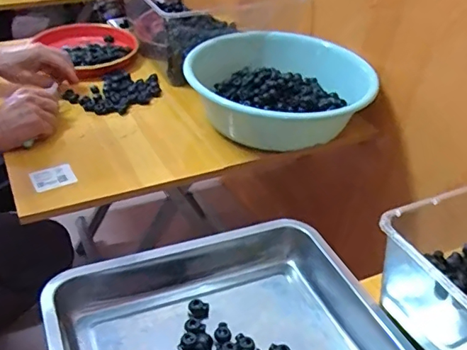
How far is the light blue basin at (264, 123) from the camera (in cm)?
84.8
